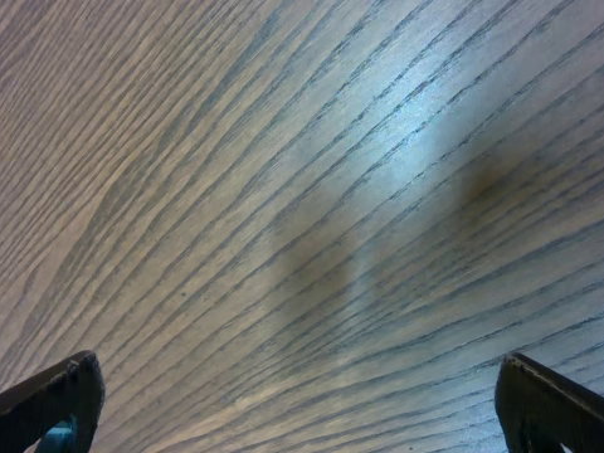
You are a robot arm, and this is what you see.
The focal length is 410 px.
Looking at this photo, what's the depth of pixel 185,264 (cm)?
Somewhere near 18.7cm.
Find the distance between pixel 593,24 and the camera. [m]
It's 0.117m away.
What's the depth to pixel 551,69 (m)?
Roughly 0.123m.
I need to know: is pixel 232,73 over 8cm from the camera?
Yes.
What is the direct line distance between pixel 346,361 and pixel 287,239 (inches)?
Close to 2.2in.
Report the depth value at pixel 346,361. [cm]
16.8cm.
